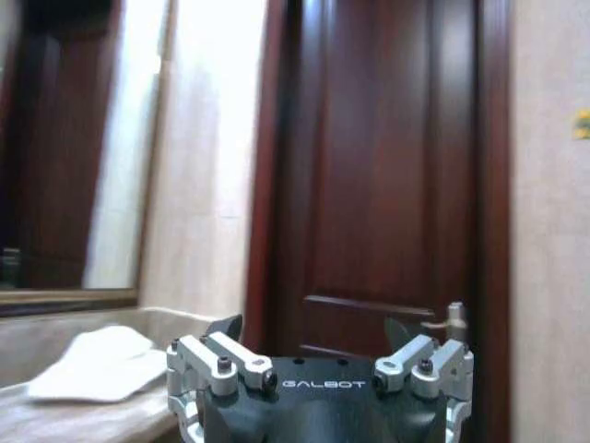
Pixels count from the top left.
pixel (315, 338) distance to camera: 104.9 cm
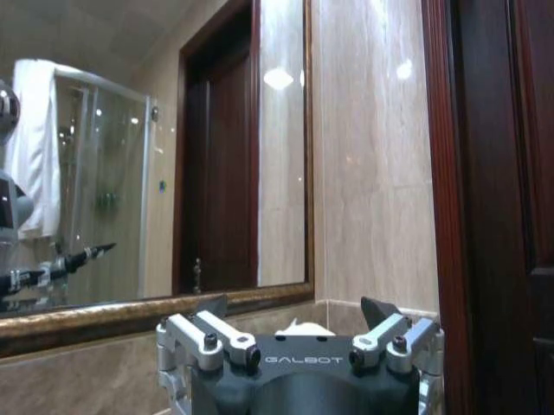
pixel (412, 118) distance to camera: 86.7 cm
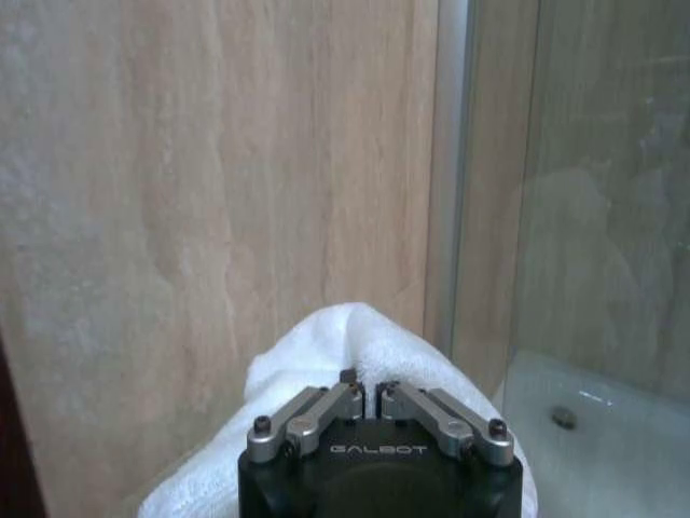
pixel (401, 98) distance to camera: 40.3 cm
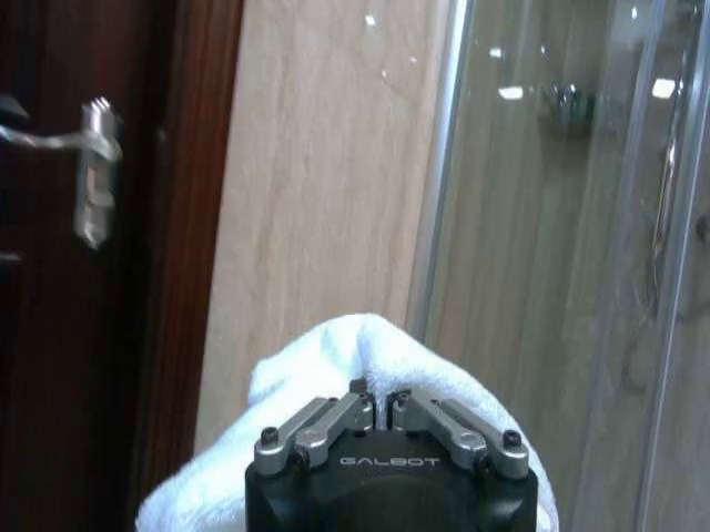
pixel (646, 287) distance to camera: 58.8 cm
